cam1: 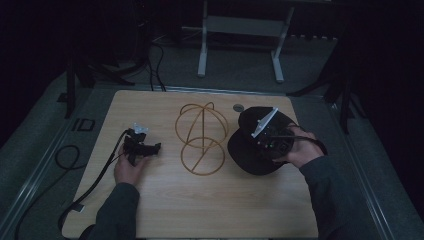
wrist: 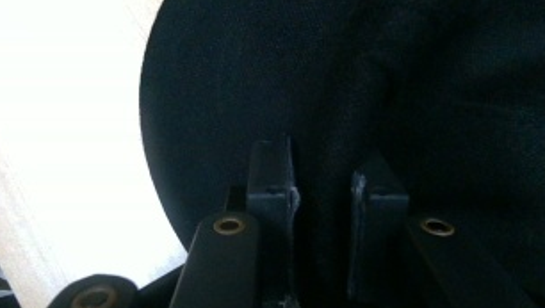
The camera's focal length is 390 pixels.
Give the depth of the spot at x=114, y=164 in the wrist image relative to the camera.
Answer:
257 millimetres, roughly.
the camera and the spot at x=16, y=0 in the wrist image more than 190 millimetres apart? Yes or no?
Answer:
yes
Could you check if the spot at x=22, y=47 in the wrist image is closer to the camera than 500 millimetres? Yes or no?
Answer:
yes
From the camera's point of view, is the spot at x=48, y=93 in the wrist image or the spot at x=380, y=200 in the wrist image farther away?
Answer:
The spot at x=48, y=93 in the wrist image is deeper.
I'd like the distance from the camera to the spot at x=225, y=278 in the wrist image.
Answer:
Somewhere near 61 millimetres.
